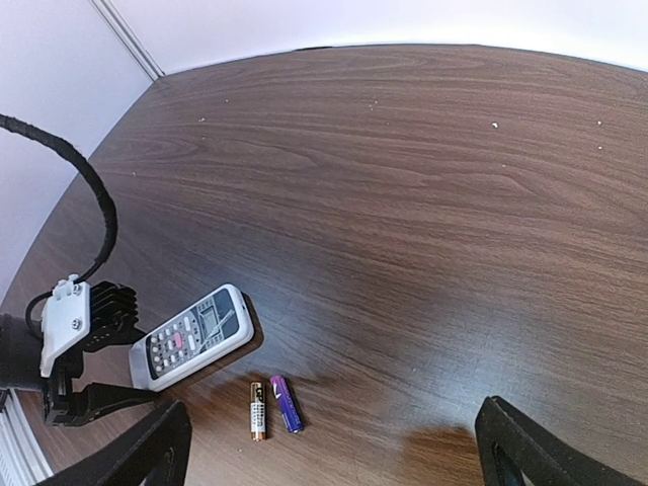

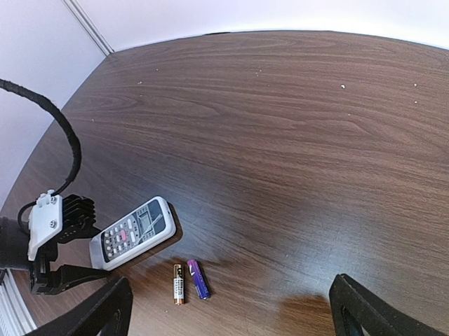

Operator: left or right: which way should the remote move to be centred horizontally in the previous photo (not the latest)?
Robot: Right.
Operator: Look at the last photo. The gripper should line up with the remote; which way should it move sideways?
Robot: Left.
